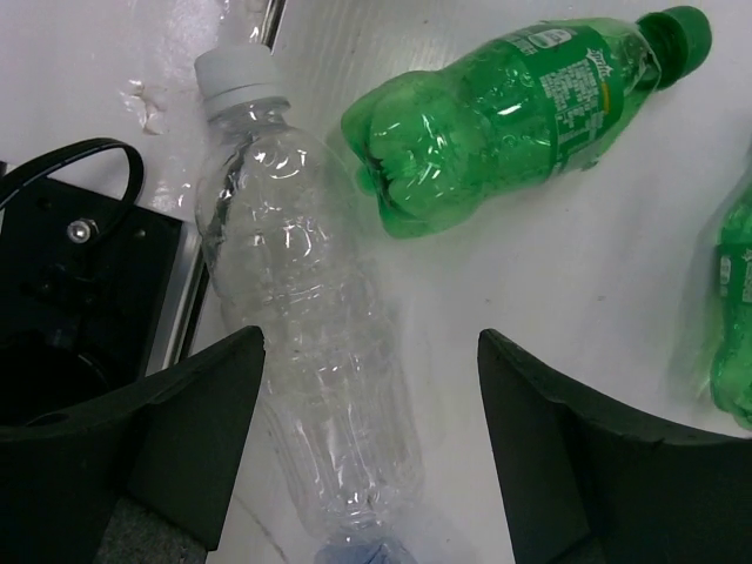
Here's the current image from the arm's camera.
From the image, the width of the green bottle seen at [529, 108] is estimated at 2 inches.
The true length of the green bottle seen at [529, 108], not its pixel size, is 6 inches.
